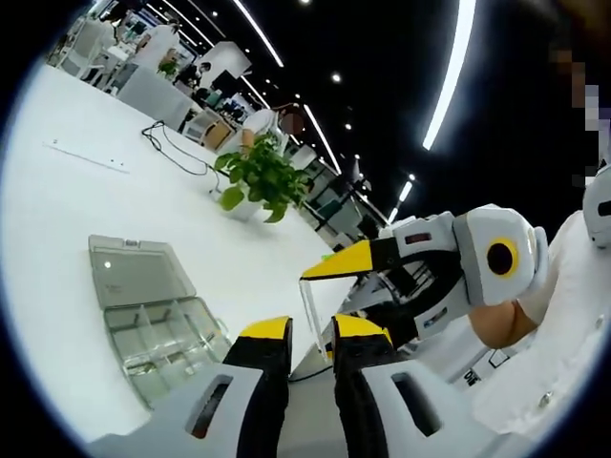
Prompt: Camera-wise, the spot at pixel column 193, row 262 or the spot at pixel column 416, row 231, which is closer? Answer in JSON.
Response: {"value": "spot at pixel column 416, row 231"}

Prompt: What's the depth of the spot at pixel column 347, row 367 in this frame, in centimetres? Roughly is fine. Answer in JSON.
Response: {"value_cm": 6}

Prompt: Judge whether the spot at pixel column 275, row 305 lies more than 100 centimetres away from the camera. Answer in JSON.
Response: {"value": false}

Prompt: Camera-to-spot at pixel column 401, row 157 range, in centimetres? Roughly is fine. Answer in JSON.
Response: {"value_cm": 375}

